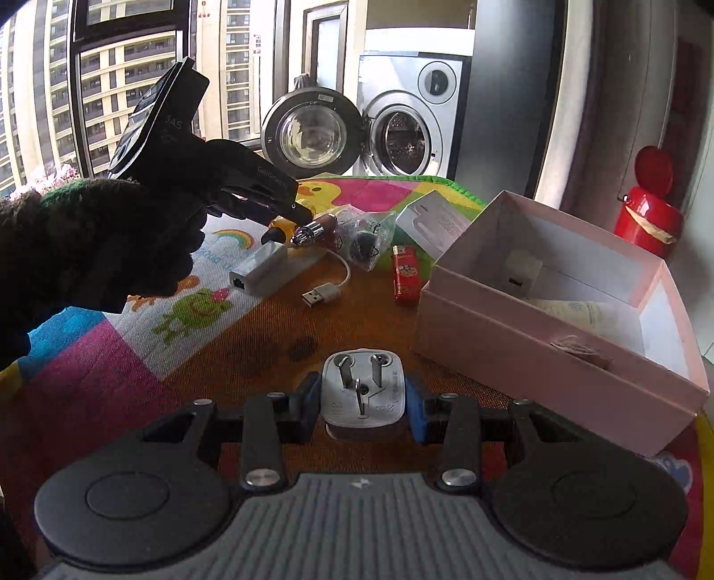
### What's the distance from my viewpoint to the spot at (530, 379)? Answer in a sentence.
From the viewpoint of this photo, the spot at (530, 379) is 17.5 cm away.

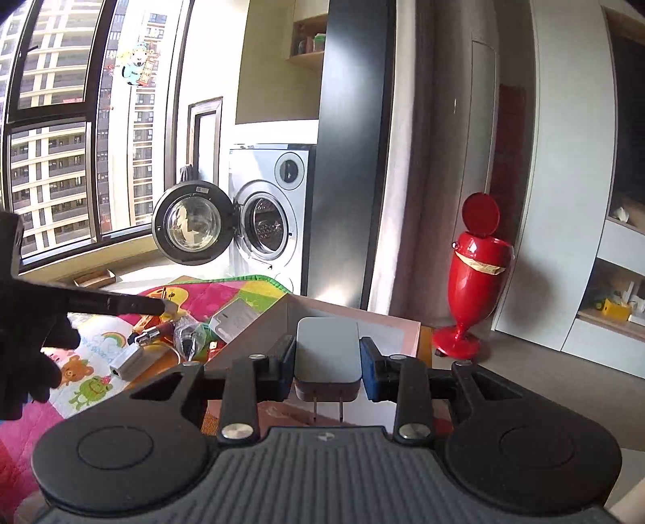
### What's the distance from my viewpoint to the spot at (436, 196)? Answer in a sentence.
From the viewpoint of this photo, the spot at (436, 196) is 129.9 cm away.

